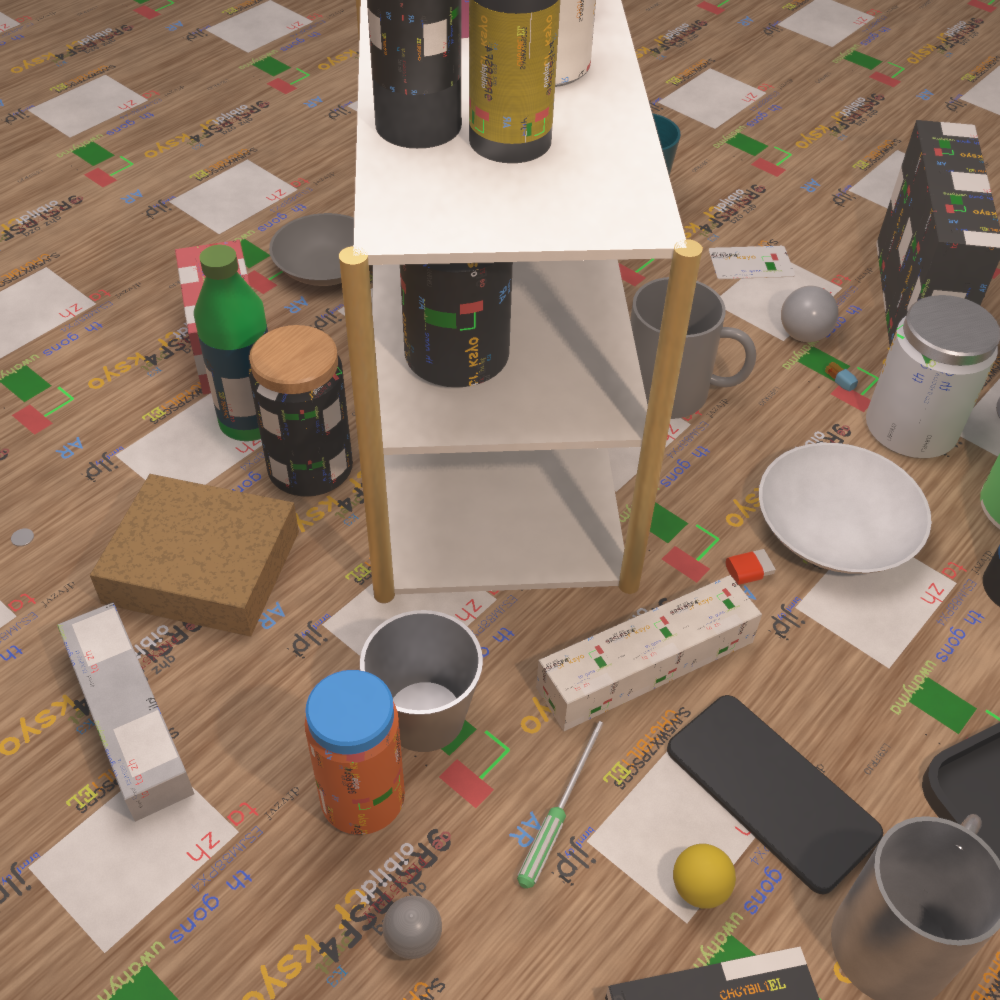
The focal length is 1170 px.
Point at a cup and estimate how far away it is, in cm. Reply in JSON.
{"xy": [425, 674], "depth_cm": 91.8}
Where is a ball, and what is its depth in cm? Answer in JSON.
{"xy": [704, 876], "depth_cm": 78.7}
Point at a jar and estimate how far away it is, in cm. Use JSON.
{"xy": [301, 410], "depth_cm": 96.3}
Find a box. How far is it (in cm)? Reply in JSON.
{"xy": [938, 222], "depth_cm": 108.0}
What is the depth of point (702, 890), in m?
0.79
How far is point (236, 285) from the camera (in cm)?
98.2
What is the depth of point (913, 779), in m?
0.88
